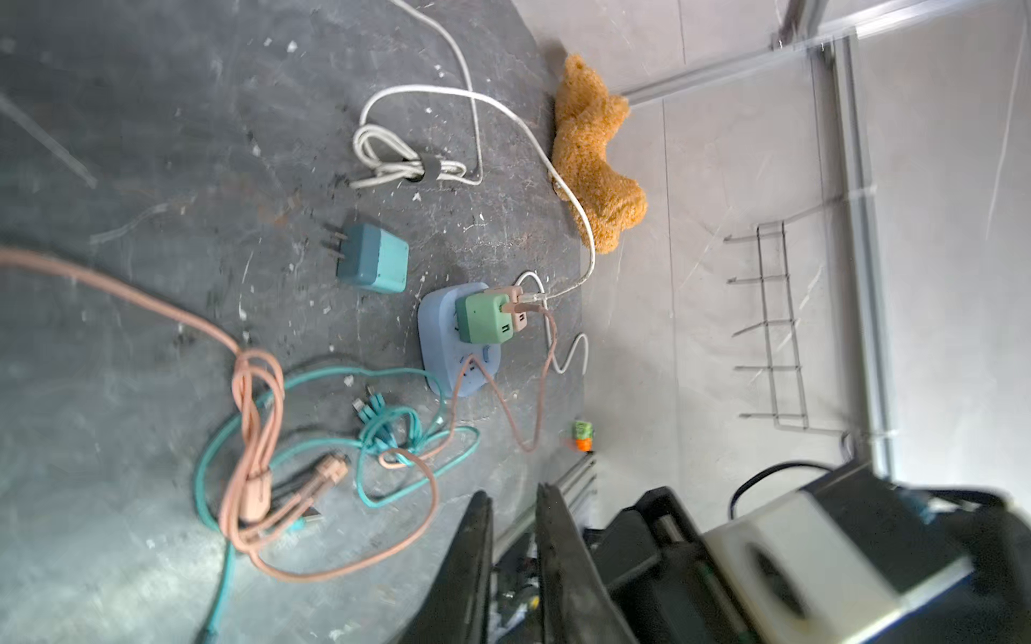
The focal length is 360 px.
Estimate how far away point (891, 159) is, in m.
0.583
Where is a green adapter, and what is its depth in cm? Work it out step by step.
Position in the image: (485, 325)
Edge pixels: (457, 320), (512, 316)
Apparent size = √((512 − 457)² + (320 − 316)²) = 55 px
True size ≈ 5.1 cm
Distance from the camera = focal length × true size / apparent size = 360 × 5.1 / 55 = 33.4 cm
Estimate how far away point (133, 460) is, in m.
0.167
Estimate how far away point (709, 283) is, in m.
0.708
